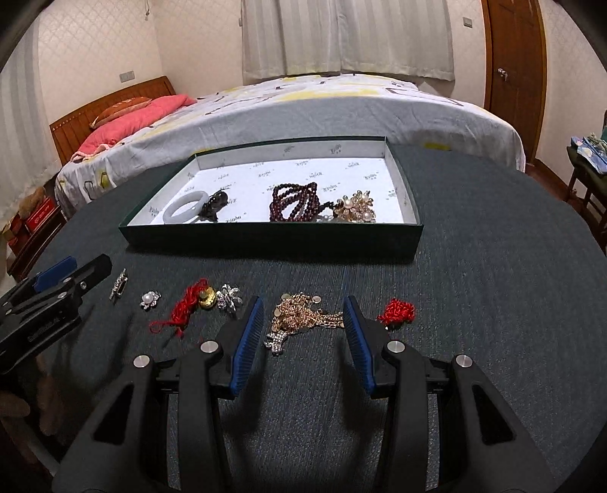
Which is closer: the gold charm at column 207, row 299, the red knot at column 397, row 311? It looks like the red knot is nearer.
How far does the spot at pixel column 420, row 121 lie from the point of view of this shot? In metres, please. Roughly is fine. Its depth is about 0.41 m.
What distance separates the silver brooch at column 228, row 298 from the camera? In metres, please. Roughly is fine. The silver brooch at column 228, row 298 sits about 0.17 m away.
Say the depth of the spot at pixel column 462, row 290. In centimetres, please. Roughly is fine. Roughly 15 cm.
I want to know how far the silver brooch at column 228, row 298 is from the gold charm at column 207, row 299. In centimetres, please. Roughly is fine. About 2 cm apart.
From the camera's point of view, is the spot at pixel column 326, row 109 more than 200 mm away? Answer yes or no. yes
